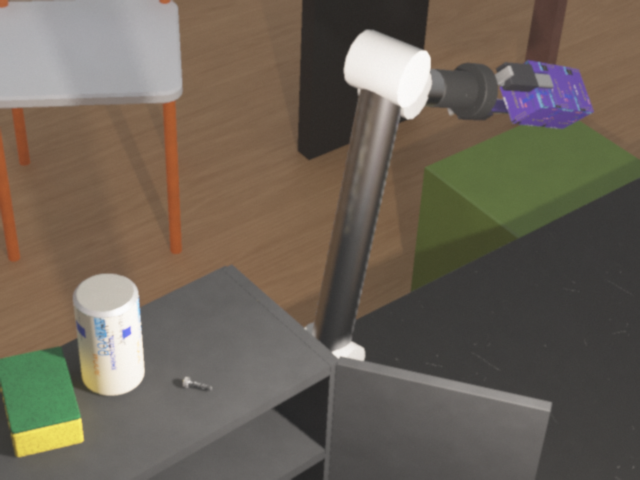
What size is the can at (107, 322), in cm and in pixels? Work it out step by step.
Real size: about 13.2 cm
Edge pixels: (102, 274), (116, 394)
Size in pixels = sqrt((116 - 102)^2 + (394 - 274)^2) = 121 px
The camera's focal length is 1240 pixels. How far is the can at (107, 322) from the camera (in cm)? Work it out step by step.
Distance from the camera = focal length * real size / size in pixels = 1240 * 13.2 / 121 = 135.3 cm
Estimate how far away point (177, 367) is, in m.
1.363
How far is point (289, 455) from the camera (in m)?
1.456
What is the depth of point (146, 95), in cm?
266.6
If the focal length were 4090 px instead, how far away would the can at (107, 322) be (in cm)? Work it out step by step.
Distance from the camera = focal length * real size / size in pixels = 4090 * 13.2 / 121 = 446.2 cm
